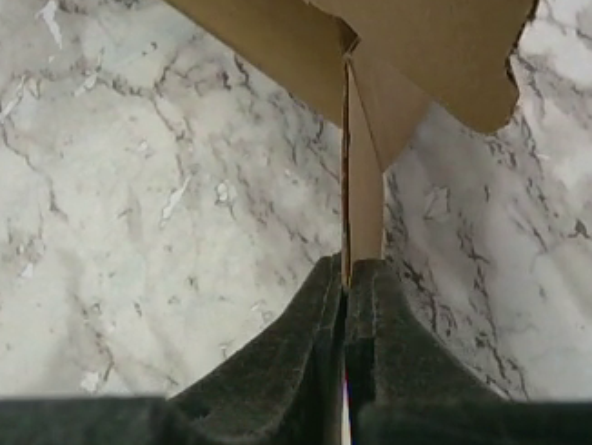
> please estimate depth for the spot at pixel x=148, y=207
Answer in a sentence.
The depth of the spot at pixel x=148, y=207 is 24.4 centimetres.
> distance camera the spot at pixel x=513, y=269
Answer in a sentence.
From the lens, the spot at pixel x=513, y=269 is about 20.6 centimetres away.
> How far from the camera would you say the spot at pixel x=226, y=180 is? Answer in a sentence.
The image puts the spot at pixel x=226, y=180 at a depth of 23.7 centimetres.
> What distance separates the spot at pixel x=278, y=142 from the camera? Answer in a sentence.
In camera coordinates, the spot at pixel x=278, y=142 has a depth of 23.4 centimetres.
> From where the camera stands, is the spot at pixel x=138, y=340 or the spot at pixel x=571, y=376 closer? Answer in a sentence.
Of the two, the spot at pixel x=138, y=340 and the spot at pixel x=571, y=376, the one nearest the camera is the spot at pixel x=571, y=376.
